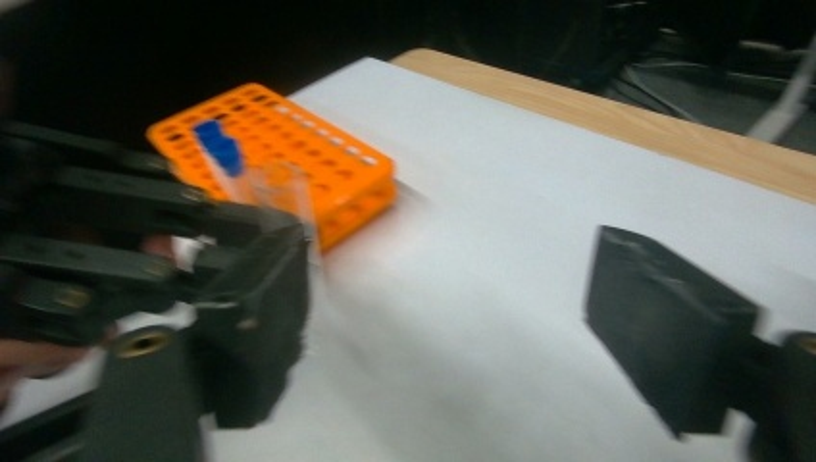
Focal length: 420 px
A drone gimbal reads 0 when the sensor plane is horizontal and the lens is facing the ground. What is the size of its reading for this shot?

46°

